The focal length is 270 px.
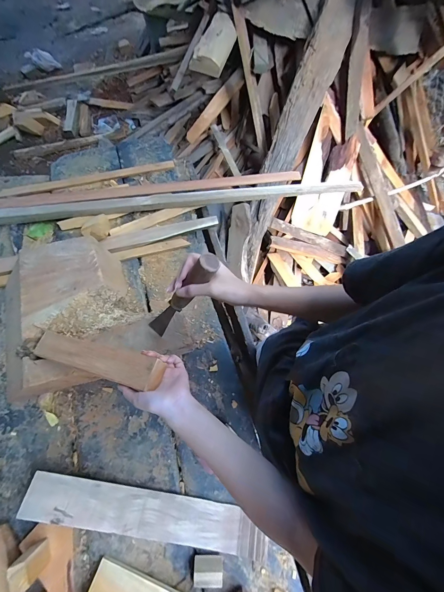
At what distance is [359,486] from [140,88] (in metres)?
2.263

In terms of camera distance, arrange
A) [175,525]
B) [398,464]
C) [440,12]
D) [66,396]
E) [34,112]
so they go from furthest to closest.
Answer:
[34,112]
[440,12]
[66,396]
[175,525]
[398,464]

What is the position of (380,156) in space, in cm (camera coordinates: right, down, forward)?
(77.8, -68.3, 131.6)

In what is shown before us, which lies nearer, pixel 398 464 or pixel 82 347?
pixel 398 464

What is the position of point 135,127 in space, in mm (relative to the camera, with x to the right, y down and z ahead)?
(-546, -1063, 1694)

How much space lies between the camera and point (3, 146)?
5.404 ft

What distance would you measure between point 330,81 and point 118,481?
1530mm

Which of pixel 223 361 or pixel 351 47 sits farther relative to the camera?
pixel 351 47

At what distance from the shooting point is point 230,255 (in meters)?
1.339

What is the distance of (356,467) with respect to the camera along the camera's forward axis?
21.7 centimetres

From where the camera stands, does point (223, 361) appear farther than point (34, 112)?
No

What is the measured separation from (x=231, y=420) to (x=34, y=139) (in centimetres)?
203.4

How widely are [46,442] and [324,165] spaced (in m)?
1.401

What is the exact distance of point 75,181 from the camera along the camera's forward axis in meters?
0.894

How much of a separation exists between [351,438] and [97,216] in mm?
859

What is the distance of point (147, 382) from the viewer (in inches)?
15.54

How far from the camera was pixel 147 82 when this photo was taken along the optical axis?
1.740 m

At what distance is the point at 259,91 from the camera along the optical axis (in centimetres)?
122.9

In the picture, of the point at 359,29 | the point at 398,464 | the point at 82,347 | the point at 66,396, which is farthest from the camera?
the point at 359,29

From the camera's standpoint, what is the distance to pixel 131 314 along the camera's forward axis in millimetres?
621

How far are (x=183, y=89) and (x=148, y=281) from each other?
1.414 metres

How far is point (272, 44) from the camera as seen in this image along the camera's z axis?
1.181 metres

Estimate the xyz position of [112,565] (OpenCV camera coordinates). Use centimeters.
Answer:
(-22.8, 55.9, 55.8)
